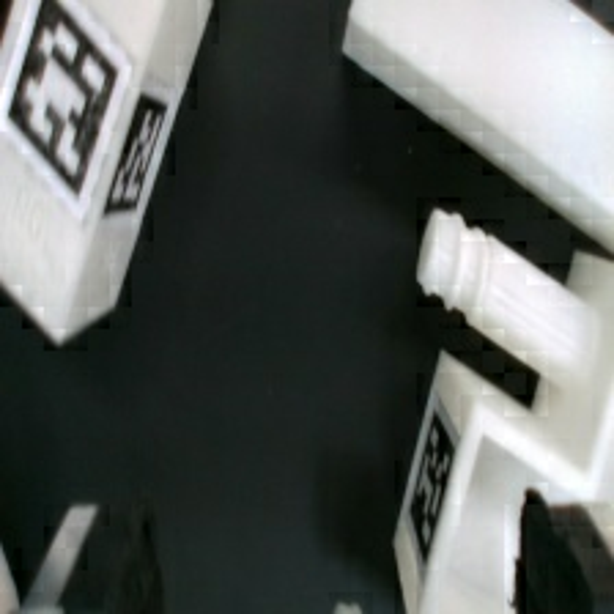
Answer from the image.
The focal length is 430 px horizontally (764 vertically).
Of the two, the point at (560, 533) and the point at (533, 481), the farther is the point at (533, 481).
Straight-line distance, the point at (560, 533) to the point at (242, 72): 103 mm.
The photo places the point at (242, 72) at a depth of 129 mm.
